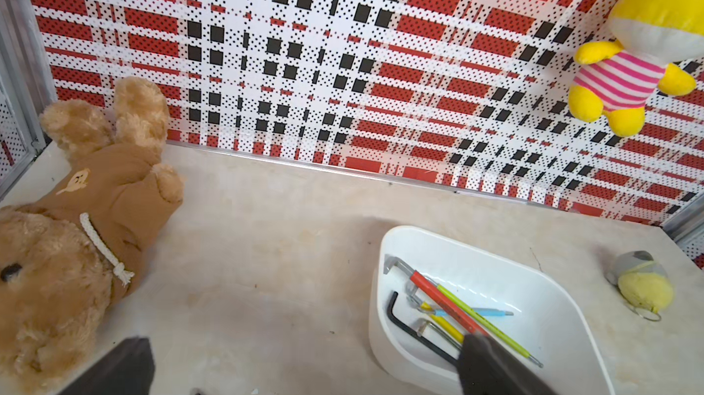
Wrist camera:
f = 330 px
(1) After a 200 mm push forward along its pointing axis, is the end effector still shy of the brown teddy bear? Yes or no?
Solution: No
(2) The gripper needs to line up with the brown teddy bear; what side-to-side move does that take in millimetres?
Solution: Left: 205 mm
